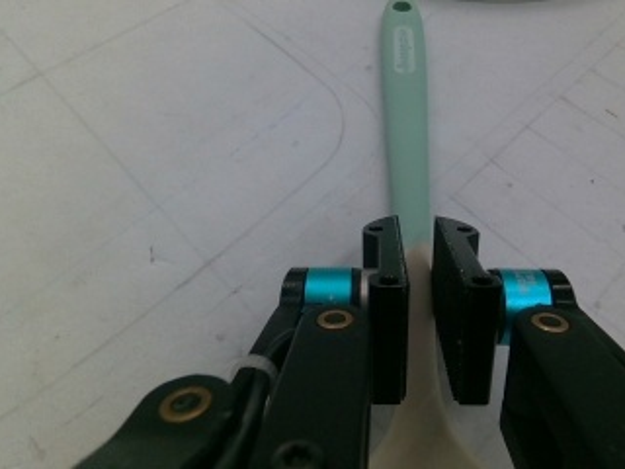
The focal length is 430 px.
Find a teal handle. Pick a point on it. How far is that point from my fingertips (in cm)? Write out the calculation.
Where the fingertips would meet: at (411, 262), depth ≈ 11.4 cm
Teal handle: at (401, 45), depth ≈ 15.0 cm
Ahead = object depth - fingertip depth = 15.0 - 11.4 = 3.6 cm
Right of the fingertips ≈ 0.0 cm
Down from the fingertips ≈ -7.4 cm
Straight-line distance = √(ahead² + right² + down²) = √(3.6² + 0.0² + (-7.4)²) = 8.2 cm
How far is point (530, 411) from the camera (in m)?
0.066
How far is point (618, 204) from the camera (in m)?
0.126
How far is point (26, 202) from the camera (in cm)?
12.2
